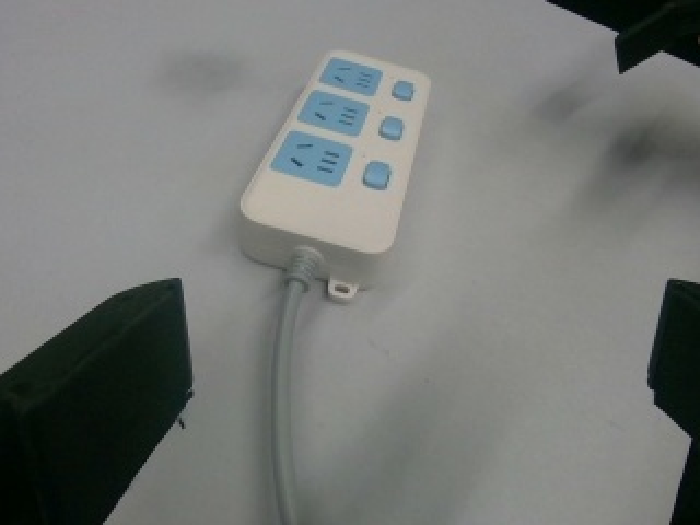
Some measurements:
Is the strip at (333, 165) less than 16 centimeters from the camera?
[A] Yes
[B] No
[B] No
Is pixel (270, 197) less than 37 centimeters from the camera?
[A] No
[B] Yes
[B] Yes
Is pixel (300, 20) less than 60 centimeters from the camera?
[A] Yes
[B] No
[A] Yes
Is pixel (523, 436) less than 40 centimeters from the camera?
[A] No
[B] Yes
[B] Yes
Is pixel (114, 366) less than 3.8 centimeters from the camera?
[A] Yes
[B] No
[B] No
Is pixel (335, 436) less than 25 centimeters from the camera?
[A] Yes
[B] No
[A] Yes
